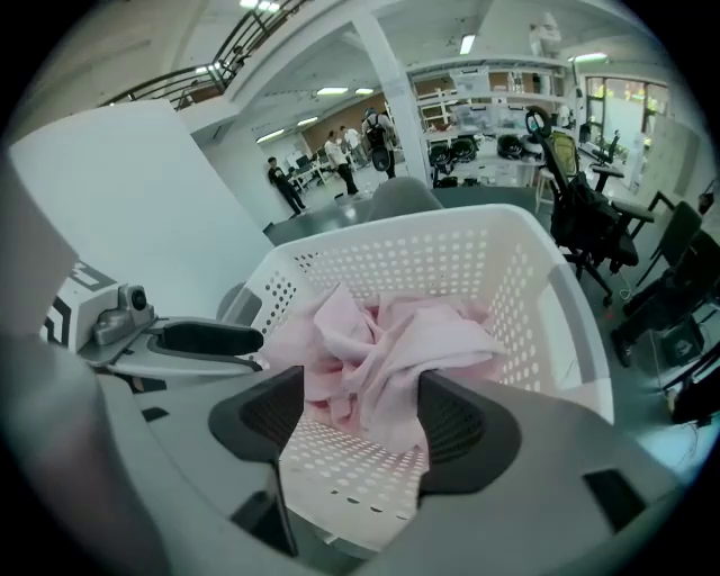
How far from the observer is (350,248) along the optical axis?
245mm

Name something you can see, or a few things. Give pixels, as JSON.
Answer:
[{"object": "clothes", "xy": [394, 350]}]

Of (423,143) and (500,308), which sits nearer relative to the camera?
(500,308)

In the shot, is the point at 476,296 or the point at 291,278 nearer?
the point at 476,296

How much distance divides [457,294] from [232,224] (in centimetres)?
141.9

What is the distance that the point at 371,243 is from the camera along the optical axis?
0.229 meters

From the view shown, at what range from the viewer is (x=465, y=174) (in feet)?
6.799

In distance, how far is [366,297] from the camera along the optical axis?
31.3 cm

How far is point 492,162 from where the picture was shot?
5.095 ft

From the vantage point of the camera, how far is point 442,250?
20.3 centimetres

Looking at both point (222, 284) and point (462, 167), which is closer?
point (222, 284)

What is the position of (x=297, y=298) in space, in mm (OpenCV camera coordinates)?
(-119, 25, 317)

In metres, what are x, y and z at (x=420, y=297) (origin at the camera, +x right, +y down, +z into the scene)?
(0.098, 0.019, 0.263)

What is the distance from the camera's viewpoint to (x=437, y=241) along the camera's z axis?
197mm

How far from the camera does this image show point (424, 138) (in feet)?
5.362

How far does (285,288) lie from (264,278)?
0.044 m

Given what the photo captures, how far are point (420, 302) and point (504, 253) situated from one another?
137 mm

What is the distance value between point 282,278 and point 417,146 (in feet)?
7.811
